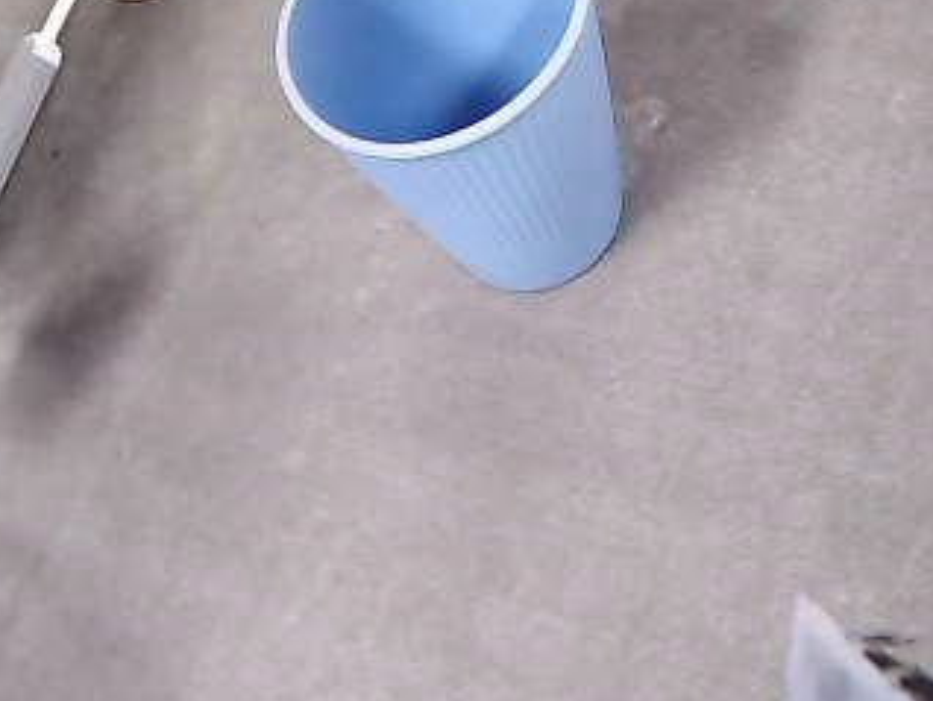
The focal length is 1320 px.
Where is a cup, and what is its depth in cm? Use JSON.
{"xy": [459, 80], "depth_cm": 40.8}
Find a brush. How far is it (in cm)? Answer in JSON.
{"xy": [22, 112], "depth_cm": 50.4}
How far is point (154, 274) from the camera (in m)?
0.47
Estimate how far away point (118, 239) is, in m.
0.48
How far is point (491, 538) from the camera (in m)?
0.39
